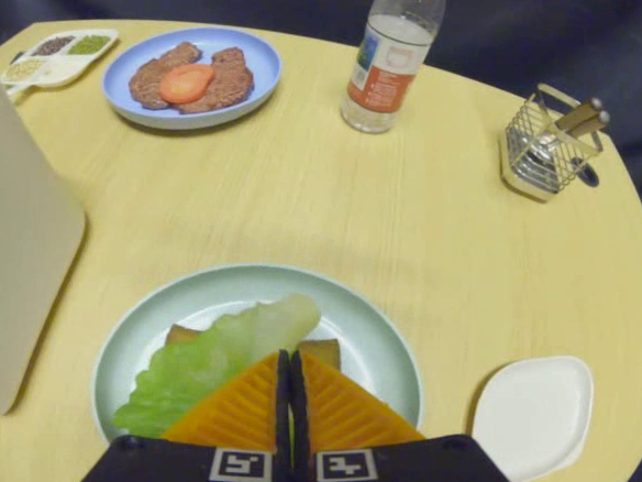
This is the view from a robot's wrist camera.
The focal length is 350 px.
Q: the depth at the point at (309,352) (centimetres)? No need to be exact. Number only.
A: 21
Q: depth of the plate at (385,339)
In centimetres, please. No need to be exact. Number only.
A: 22
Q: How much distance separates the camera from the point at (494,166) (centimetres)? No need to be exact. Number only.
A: 37
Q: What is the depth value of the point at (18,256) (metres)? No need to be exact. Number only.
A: 0.15
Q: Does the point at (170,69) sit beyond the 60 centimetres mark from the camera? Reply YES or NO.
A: NO
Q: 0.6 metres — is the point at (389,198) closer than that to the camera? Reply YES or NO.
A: YES
